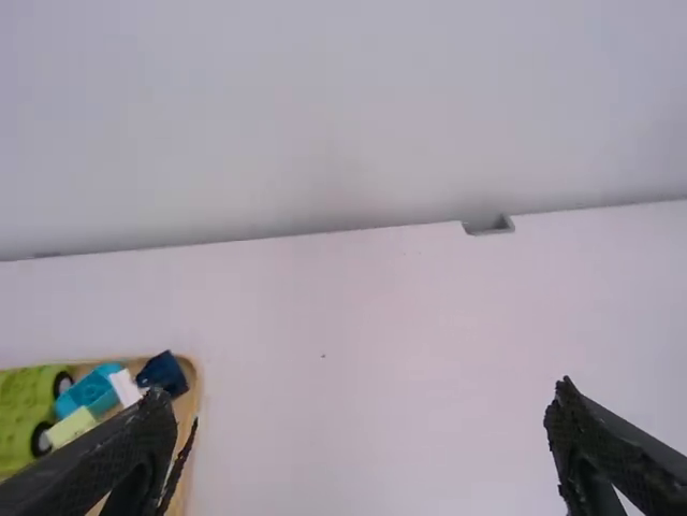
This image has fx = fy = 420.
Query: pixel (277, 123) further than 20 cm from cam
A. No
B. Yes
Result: B. Yes
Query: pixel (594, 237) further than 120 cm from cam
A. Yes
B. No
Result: B. No
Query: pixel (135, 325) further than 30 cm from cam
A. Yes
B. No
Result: A. Yes
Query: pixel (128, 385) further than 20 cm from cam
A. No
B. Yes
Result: B. Yes
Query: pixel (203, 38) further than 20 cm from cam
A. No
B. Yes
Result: B. Yes
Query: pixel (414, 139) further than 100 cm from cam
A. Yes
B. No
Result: B. No
